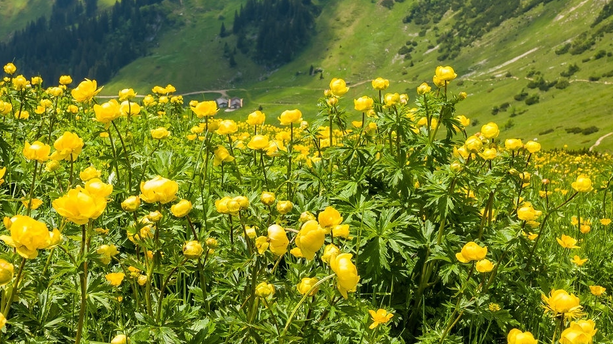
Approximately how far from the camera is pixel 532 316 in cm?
470

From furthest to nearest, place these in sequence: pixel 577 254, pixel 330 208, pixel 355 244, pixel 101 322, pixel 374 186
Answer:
pixel 577 254 > pixel 374 186 > pixel 355 244 > pixel 101 322 > pixel 330 208

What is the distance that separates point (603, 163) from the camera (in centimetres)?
1510

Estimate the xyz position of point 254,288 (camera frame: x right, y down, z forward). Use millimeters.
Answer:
(-258, 560, 2790)

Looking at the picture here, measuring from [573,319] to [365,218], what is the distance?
4.62 feet

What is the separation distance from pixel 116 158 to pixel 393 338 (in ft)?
8.31

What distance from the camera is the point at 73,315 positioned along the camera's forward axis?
3163 millimetres

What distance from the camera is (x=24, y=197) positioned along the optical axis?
411 centimetres

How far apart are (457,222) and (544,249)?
1401 mm

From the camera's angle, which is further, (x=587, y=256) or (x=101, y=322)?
(x=587, y=256)

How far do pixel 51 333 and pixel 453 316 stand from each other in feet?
8.26

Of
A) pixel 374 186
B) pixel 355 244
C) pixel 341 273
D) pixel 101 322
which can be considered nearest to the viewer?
pixel 341 273

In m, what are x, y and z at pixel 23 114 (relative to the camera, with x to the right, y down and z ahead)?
(-2.86, -0.58, 5.73)

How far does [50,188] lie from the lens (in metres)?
4.30

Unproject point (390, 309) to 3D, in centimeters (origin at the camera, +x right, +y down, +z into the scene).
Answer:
(55, 95, 406)

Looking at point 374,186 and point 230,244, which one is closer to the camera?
point 230,244

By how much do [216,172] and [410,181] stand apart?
6.08 ft

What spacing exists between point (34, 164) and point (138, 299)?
1690 mm

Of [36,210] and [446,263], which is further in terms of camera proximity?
[446,263]

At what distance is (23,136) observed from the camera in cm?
518

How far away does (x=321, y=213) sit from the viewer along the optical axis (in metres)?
3.04

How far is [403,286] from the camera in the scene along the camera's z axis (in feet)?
15.2

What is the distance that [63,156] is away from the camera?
3.84 metres
